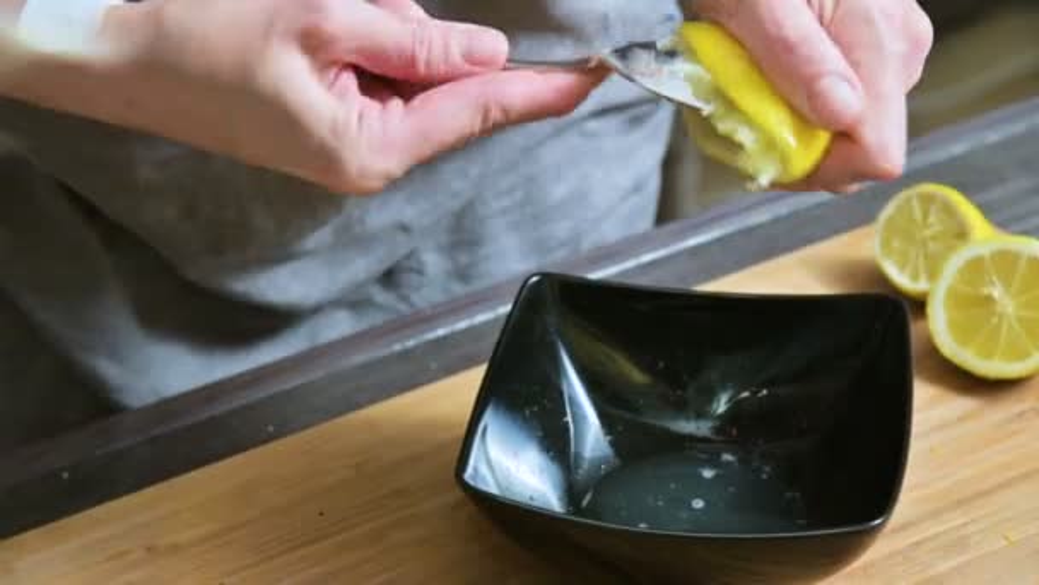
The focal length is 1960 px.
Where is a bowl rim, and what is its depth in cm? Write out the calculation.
Pixel: (692, 293)
Endpoints: (470, 409), (911, 406)
Apparent size = √((911 - 470)² + (409 - 406)²) = 441 px
Physical size ≈ 14.0 cm
Distance from the camera = focal length · physical size / apparent size = 1960 · 14.0 / 441 = 62.2 cm
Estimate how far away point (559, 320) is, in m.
0.67
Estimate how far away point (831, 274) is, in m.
0.72
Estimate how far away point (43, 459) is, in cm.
67.0
